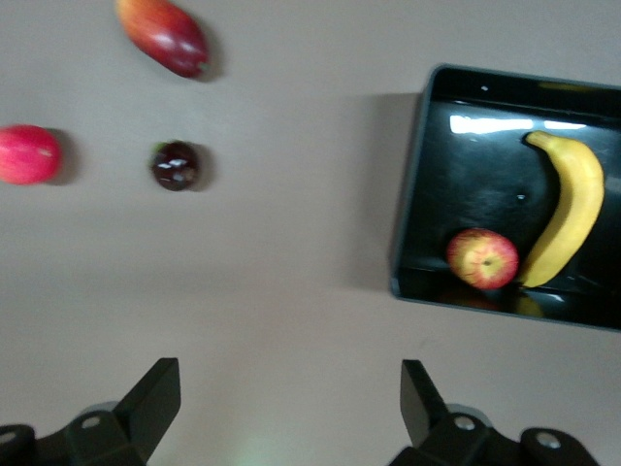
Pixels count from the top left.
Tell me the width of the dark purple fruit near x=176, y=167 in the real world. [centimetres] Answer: 5.6
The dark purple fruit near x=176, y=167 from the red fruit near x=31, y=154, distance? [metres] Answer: 0.178
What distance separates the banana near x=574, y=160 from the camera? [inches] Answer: 16.8
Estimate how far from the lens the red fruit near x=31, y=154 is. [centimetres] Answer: 44.9
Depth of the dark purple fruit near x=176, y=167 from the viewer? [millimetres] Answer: 445
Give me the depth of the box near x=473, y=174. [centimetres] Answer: 47.0
